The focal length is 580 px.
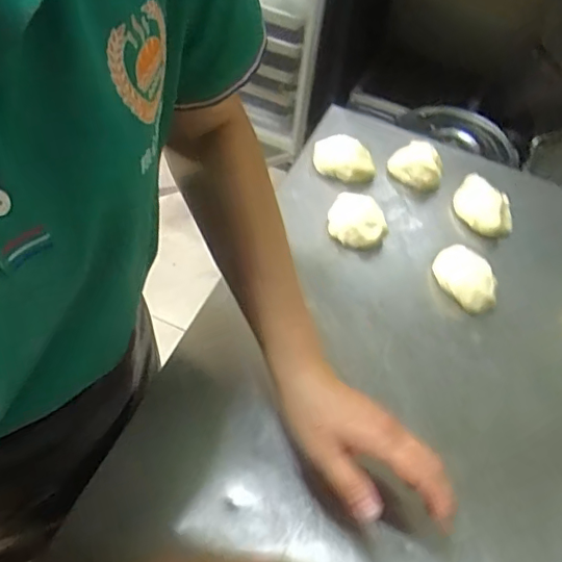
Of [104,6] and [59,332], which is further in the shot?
[59,332]

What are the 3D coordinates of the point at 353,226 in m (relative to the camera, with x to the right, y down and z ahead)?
(0.080, -0.061, 0.646)

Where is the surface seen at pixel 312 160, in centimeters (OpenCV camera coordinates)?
(3.9, -14.8, 71.6)

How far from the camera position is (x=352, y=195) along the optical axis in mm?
657

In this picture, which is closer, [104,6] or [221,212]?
[104,6]

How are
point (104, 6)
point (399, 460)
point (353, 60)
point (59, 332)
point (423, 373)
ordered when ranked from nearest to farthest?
point (104, 6), point (59, 332), point (399, 460), point (423, 373), point (353, 60)

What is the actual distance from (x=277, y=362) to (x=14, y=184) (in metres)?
0.254

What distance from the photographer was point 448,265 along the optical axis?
2.080 ft

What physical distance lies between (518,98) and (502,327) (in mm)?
1377

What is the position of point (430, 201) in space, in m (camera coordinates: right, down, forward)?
(0.182, -0.097, 0.713)

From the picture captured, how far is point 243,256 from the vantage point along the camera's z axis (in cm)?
46.2

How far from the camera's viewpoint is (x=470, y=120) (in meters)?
1.539

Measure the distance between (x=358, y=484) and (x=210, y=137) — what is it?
28.1cm

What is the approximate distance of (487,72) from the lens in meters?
1.806

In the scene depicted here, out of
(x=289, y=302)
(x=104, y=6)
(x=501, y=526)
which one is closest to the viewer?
(x=104, y=6)

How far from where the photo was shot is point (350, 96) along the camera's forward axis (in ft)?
5.606

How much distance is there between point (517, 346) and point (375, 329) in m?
0.146

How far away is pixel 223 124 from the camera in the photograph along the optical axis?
1.485 feet

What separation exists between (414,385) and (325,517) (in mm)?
168

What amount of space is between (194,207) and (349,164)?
0.280 meters

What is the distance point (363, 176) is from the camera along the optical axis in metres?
0.707

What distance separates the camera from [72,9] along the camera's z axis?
22.9 centimetres

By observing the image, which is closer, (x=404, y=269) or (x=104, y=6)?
(x=104, y=6)
